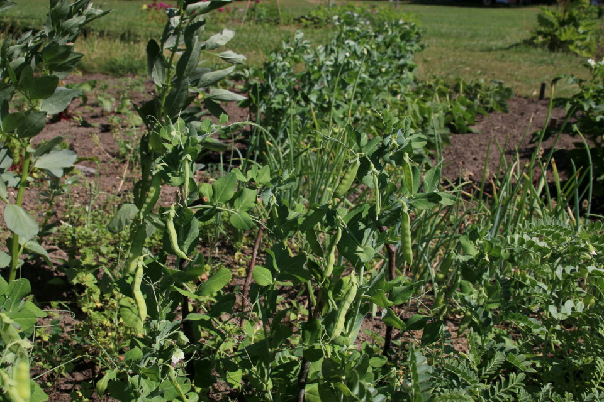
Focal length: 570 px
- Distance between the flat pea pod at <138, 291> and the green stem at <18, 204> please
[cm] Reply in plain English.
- As the crow flies, the flat pea pod at <138, 291> to the green stem at <18, 204> is 29.3cm.
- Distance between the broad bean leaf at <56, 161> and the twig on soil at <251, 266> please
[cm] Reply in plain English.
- As the crow flies, the broad bean leaf at <56, 161> to the twig on soil at <251, 266> is 32.3cm.
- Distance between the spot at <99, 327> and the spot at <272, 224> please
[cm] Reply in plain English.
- As the crow flies, the spot at <99, 327> to the spot at <272, 224> is 38.8cm.
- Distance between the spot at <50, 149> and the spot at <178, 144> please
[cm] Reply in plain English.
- As the crow flies, the spot at <50, 149> to the spot at <178, 144> is 27.5cm.
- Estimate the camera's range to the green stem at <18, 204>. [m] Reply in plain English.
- The green stem at <18, 204> has a depth from the camera of 0.774m.
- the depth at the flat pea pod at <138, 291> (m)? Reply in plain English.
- The camera sees the flat pea pod at <138, 291> at a depth of 0.596m.
